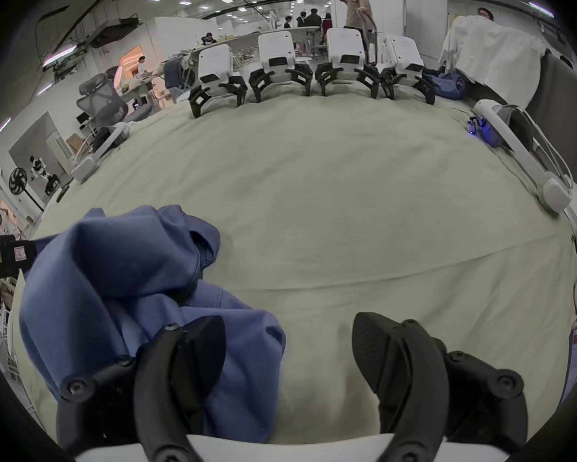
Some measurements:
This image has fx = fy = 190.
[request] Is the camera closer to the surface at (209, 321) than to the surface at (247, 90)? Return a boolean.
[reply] True
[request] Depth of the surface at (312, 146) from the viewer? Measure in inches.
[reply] Around 9.3 inches.
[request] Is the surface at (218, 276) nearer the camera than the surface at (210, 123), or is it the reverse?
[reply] Should be the surface at (218, 276).
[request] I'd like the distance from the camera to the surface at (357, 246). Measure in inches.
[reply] 5.7 inches or so.
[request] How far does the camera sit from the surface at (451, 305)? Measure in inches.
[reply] That's 4.1 inches.
